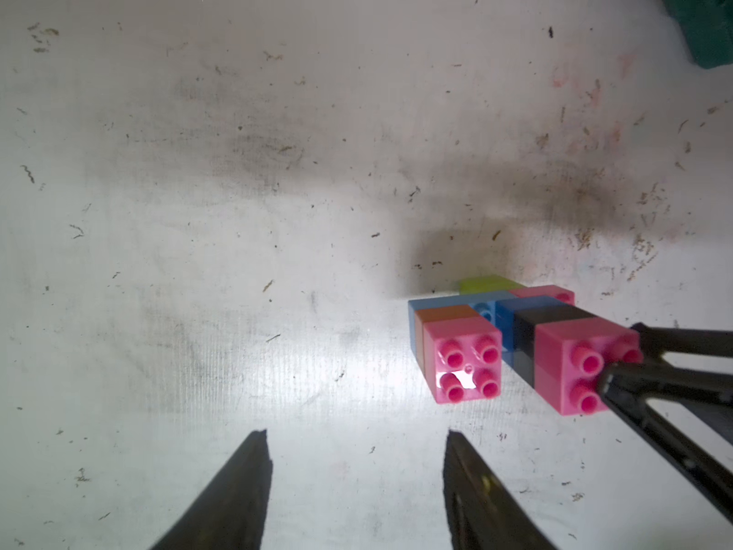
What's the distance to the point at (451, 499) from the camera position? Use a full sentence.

The distance between the lens and the point at (451, 499) is 8.9 cm.

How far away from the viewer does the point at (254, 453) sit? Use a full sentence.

The camera sees the point at (254, 453) at a depth of 8.2 cm.

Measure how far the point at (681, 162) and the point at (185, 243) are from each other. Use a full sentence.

The straight-line distance between the point at (681, 162) and the point at (185, 243) is 37.3 cm.

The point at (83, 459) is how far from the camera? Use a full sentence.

The distance between the lens and the point at (83, 459) is 22.4 cm.

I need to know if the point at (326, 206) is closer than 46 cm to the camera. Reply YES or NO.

YES

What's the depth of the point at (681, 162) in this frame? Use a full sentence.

The distance from the camera to the point at (681, 162) is 24.2 cm.

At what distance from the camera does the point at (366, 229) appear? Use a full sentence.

From where the picture was taken, the point at (366, 229) is about 22.1 cm away.

